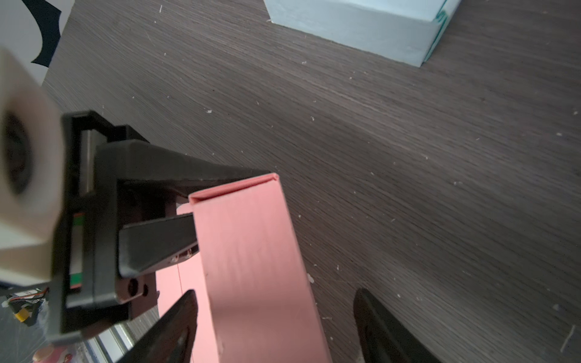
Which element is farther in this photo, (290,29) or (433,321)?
(290,29)

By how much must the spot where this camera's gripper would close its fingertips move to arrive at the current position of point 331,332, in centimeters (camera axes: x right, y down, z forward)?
(4.5, 6.2, 6.9)

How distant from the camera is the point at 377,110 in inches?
6.53

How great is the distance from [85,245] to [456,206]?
0.215 meters

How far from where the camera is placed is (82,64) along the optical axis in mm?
344

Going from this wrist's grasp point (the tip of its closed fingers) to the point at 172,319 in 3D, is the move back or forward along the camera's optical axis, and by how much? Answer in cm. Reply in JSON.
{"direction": "back", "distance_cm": 2.1}

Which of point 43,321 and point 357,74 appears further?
point 43,321

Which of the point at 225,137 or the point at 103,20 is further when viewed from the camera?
the point at 103,20

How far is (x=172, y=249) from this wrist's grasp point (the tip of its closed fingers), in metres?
0.053

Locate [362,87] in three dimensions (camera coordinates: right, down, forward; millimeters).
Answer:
(72, -76, 172)

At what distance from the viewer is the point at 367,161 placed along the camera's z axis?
0.542 feet

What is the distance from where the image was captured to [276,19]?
0.203 metres

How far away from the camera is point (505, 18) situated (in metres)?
0.141

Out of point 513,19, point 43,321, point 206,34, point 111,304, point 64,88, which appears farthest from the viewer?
point 64,88

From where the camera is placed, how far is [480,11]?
14.7 centimetres

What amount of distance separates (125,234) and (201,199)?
36 millimetres

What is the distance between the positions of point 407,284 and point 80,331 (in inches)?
7.37

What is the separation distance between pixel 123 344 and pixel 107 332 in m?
0.031

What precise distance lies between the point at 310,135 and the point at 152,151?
0.126m

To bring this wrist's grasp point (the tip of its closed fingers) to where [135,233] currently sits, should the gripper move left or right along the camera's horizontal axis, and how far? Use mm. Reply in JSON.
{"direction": "left", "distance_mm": 62}

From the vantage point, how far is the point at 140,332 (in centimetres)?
23.9

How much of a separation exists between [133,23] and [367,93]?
0.350 metres

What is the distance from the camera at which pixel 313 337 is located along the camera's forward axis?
70 mm

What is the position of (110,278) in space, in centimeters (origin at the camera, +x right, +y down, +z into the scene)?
(-7.0, 3.7, 8.5)

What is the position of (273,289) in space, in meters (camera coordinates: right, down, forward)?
(-0.001, 0.037, 0.076)

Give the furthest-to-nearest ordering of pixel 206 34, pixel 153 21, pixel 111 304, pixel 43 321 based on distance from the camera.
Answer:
pixel 43 321, pixel 153 21, pixel 206 34, pixel 111 304

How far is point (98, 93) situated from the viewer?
0.318 metres
